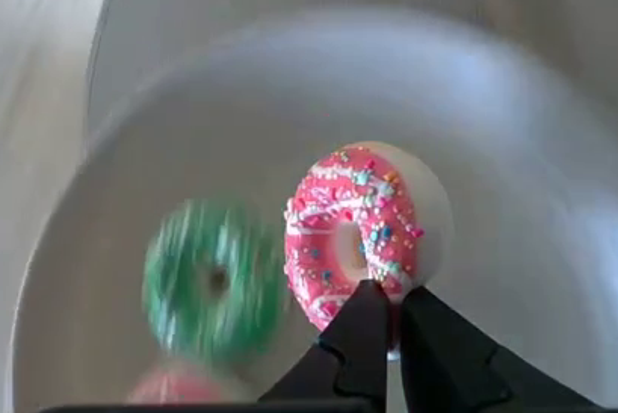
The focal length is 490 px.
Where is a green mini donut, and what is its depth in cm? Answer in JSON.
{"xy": [213, 286], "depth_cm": 15.7}
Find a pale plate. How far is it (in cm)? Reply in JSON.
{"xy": [584, 2], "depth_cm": 14.9}
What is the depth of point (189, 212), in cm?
16.3
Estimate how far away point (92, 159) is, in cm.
16.2
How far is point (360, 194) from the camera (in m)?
0.106
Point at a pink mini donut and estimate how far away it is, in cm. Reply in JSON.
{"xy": [369, 206], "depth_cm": 10.5}
